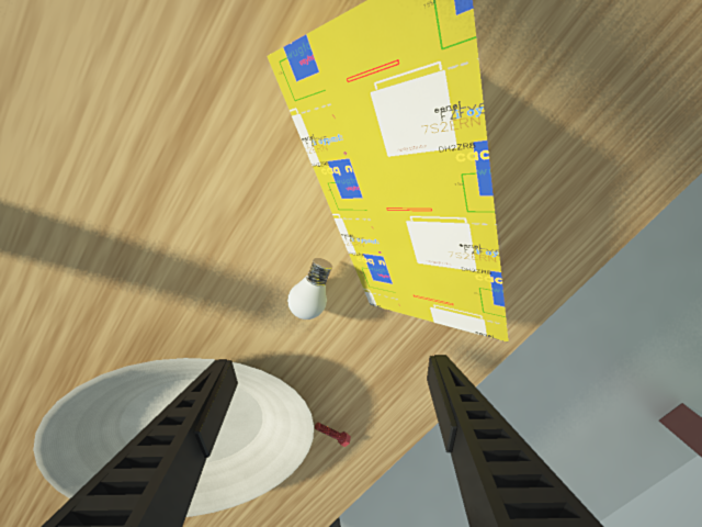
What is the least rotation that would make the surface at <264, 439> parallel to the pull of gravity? 64 degrees
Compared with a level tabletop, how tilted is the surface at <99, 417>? 28 degrees
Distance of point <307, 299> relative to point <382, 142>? 0.090 metres
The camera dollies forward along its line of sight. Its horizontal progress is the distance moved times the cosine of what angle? 59 degrees
